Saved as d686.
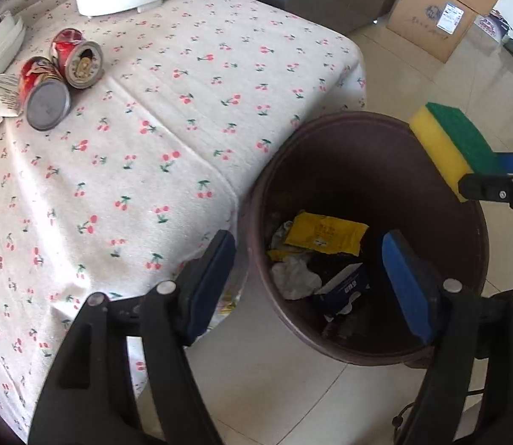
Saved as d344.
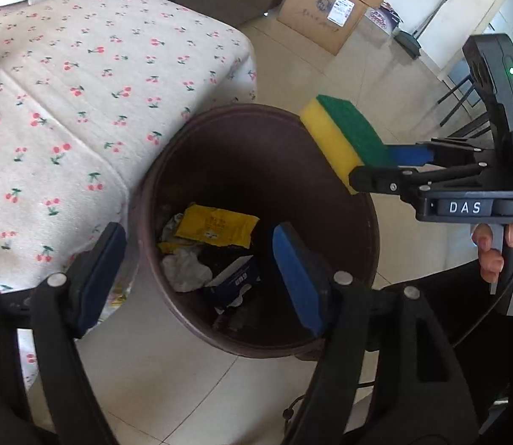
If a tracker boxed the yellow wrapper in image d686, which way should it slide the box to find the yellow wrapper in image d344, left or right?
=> left
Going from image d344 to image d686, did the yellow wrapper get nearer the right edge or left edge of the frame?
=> right edge
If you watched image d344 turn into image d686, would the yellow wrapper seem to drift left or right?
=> right
